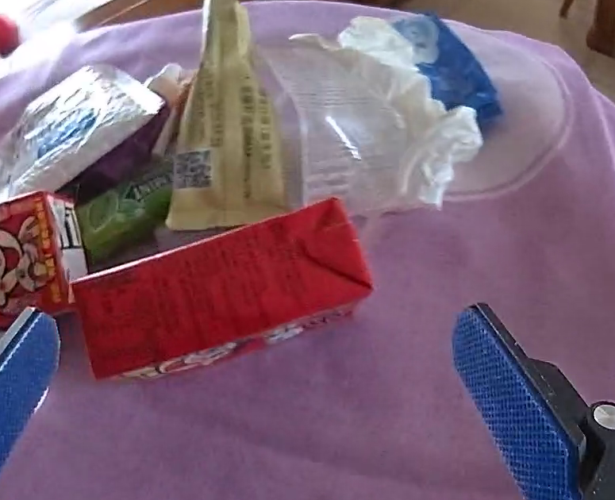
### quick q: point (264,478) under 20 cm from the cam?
Yes

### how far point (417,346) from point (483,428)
About 4.2 cm apart.

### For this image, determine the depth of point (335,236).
15.5 cm.

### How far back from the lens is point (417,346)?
Roughly 18.4 cm.

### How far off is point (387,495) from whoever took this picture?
Depth: 15.0 cm.

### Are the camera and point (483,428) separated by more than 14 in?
No

